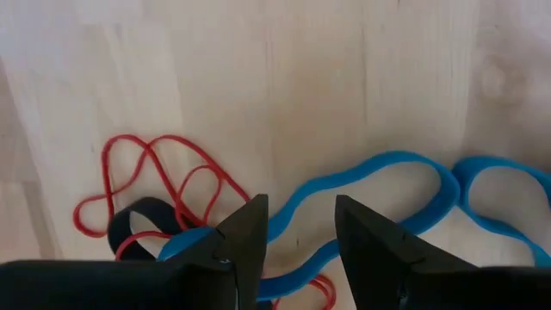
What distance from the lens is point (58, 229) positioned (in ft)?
0.556

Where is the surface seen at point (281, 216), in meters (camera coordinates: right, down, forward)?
(0.002, 0.032, 0.151)

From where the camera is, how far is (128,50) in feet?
0.444

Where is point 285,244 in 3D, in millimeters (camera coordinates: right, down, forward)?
(4, 50, 160)

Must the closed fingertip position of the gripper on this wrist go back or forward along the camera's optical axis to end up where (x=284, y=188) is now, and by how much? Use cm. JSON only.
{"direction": "forward", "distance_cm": 4.0}

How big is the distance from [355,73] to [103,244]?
0.175 m

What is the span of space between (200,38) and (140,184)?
0.086 m

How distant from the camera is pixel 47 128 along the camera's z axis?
0.151 meters

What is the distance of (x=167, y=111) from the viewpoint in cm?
14.3

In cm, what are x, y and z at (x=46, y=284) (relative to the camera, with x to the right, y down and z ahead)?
(-2.9, 1.6, 3.5)

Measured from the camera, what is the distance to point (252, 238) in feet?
0.238

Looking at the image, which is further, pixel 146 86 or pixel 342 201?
pixel 146 86

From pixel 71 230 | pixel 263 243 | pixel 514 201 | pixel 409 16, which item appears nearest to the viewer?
pixel 263 243

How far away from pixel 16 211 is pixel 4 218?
0.011 meters

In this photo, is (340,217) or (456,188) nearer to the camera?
(340,217)

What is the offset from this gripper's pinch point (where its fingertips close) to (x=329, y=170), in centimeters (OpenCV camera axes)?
(1.7, -1.2, 3.5)

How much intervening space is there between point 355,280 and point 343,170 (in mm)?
69

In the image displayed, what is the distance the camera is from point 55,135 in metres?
0.152

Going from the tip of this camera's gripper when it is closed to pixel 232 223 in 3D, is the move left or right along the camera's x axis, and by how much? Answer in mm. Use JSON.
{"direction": "left", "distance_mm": 23}

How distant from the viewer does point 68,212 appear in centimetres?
16.5

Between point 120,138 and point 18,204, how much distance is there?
8.4cm

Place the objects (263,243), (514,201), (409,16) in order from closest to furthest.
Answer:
(263,243) → (409,16) → (514,201)

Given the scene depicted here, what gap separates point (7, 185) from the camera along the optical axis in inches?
6.43

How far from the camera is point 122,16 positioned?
13.1 centimetres

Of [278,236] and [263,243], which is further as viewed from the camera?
[278,236]

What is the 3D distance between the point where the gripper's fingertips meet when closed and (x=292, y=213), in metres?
0.043

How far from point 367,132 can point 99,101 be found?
13.8 centimetres
